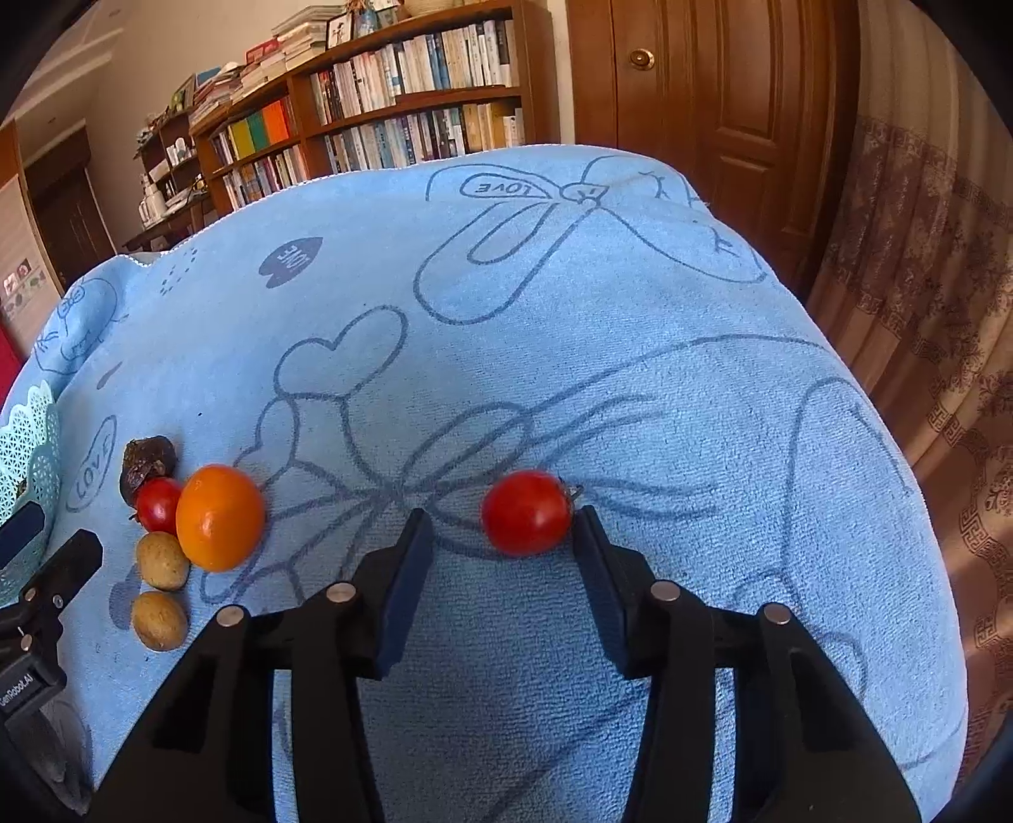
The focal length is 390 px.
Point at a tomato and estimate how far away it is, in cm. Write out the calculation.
Position in the image: (529, 507)
Endpoints: (483, 527), (570, 498)
Span in pixels = √((570 - 483)² + (527 - 498)²) = 92 px
Real span ≈ 2.7 cm
Depth = focal length · real span / span in pixels = 390 · 2.7 / 92 = 11.4 cm
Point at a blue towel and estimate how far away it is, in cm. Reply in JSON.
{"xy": [381, 344], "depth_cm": 18.8}
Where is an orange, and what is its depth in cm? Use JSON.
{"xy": [220, 509], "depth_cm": 10.6}
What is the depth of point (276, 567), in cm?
12.0
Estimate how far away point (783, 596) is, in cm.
9.6
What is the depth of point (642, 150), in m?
0.893
